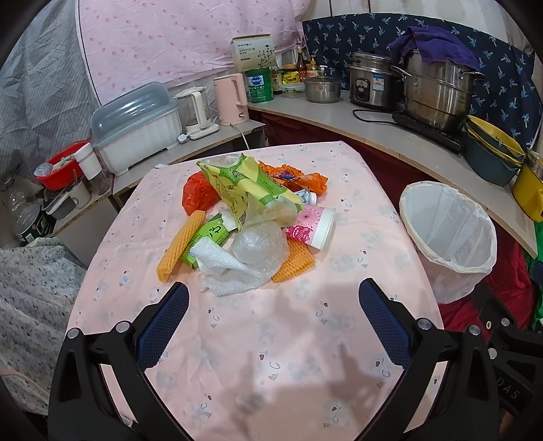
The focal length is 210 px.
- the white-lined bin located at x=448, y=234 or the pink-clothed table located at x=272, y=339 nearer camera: The pink-clothed table.
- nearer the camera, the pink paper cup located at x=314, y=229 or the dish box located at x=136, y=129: The pink paper cup.
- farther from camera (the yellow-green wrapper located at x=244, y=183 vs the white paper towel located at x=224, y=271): The white paper towel.
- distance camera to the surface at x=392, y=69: 497 mm.
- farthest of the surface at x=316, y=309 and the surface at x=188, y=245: The surface at x=188, y=245.
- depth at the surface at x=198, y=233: 341 mm.
